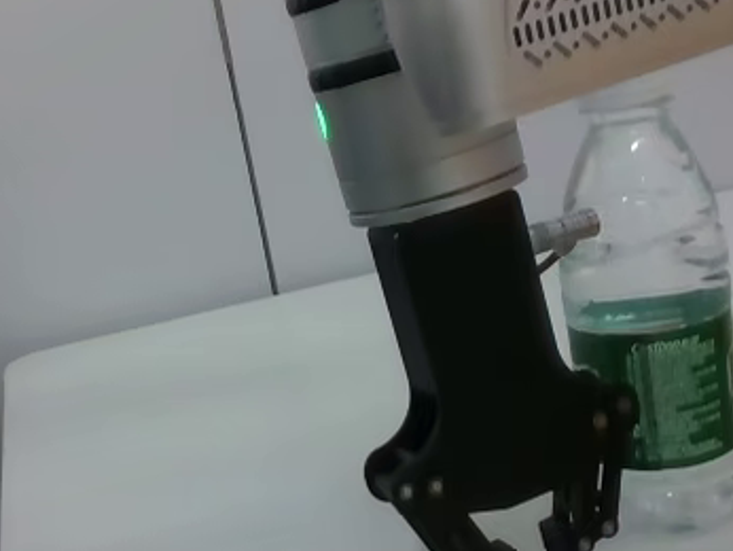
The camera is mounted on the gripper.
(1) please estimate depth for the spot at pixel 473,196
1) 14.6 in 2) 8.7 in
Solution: 1) 14.6 in
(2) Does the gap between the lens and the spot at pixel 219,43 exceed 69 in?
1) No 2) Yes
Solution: 1) No
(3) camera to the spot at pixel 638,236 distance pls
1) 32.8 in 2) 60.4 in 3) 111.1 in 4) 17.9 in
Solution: 4) 17.9 in
